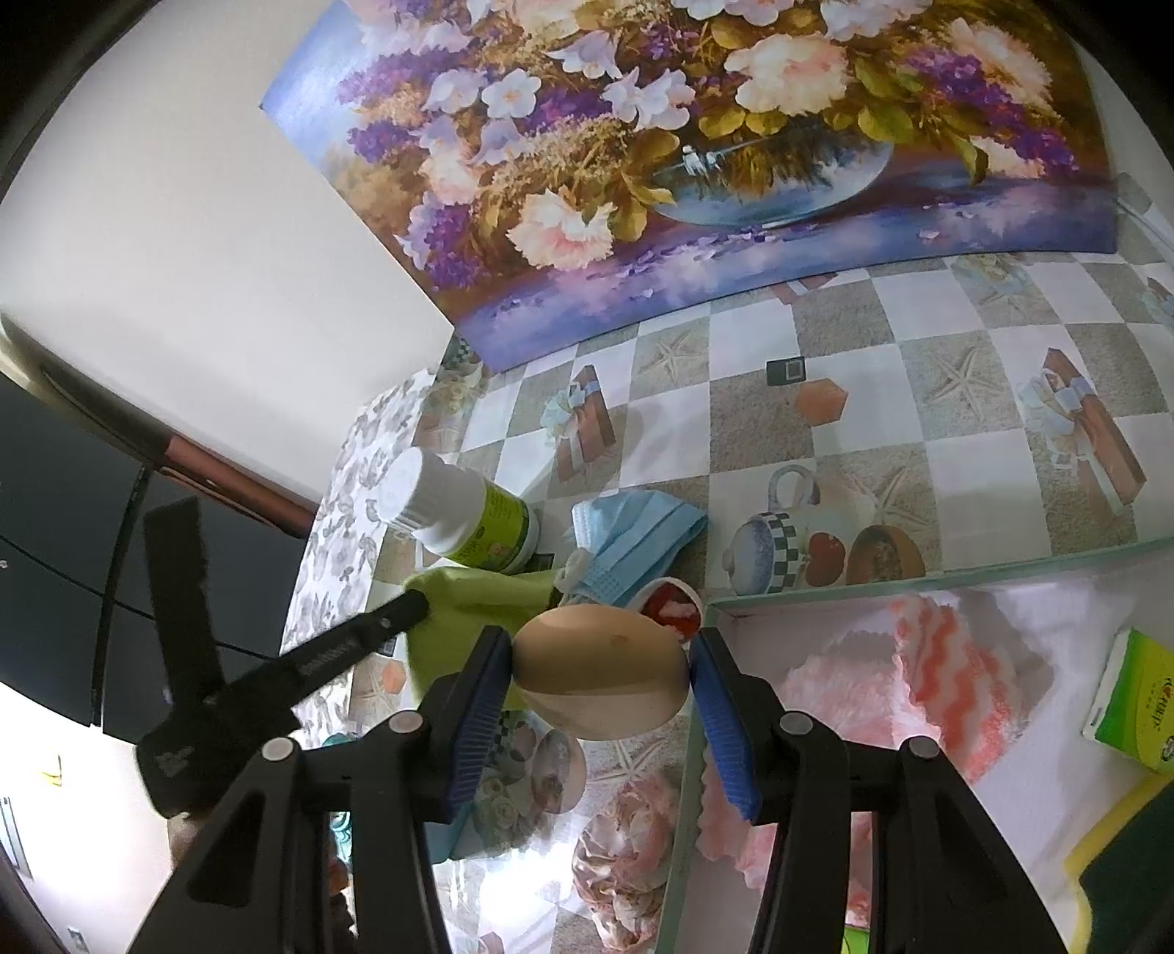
### Reading the image line by line, starting at the top like a page of text, which of the flower painting or the bottle at (462,518) comes later?
The bottle

### If the photo is revealed on screen with a downward wipe, which of the flower painting or the blue face mask shows up first?
The flower painting

